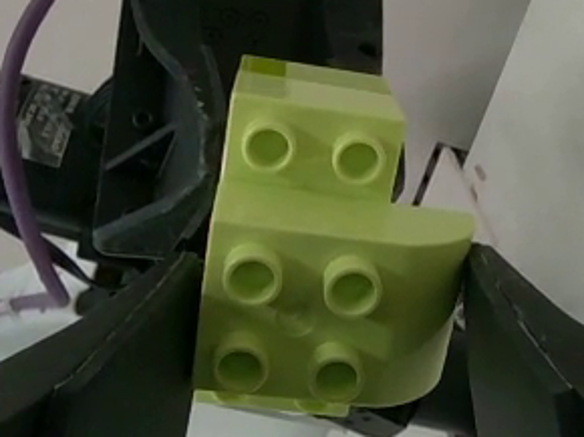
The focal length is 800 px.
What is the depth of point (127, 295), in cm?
11.8
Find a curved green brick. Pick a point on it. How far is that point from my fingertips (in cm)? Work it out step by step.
Where the fingertips would meet: at (334, 264), depth: about 14.9 cm
Curved green brick: at (319, 266), depth: about 13.0 cm
Ahead = object depth - fingertip depth = 13.0 - 14.9 = -1.9 cm
Right of the fingertips: about -0.2 cm
Down from the fingertips: about -0.2 cm
Straight-line distance = sqrt(ahead^2 + right^2 + down^2) = sqrt((-1.9)^2 + (-0.2)^2 + (-0.2)^2) = 1.9 cm
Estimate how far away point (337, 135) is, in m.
0.141
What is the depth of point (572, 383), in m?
0.082
